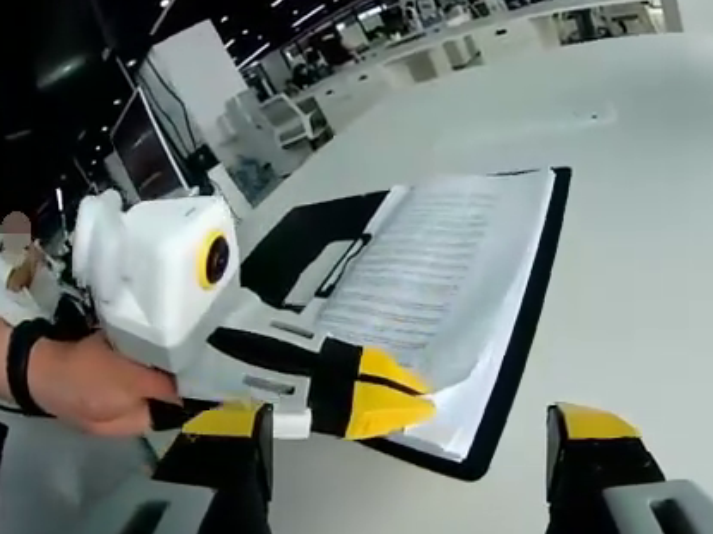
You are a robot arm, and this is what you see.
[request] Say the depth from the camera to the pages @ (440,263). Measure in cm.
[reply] Approx. 31.1 cm.
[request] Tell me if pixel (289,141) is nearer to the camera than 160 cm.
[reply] Nope.
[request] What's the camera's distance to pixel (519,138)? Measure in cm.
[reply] Approx. 44.1 cm.
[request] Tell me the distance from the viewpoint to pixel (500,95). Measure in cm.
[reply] Approx. 62.1 cm.
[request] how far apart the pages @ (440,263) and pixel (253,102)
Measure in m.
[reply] Approx. 3.981 m.
